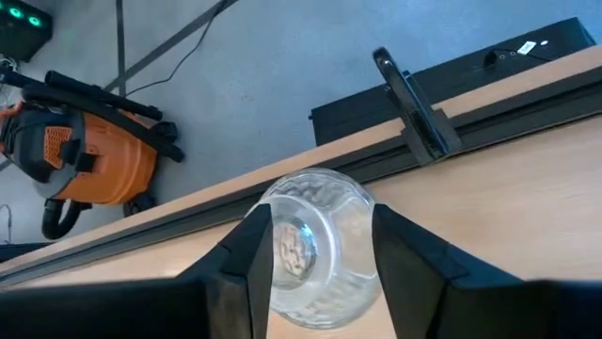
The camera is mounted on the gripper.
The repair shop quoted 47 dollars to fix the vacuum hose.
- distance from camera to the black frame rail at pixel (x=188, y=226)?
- 27.8 cm
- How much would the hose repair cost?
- The hose repair would cost 47 dollars.
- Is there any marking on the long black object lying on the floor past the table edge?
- A small white label
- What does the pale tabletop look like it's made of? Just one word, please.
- Wood
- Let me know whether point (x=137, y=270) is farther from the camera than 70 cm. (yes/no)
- No
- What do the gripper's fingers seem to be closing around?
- The fingers are positioned around a clear, round container.
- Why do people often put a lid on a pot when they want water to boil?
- To trap heat and boil faster
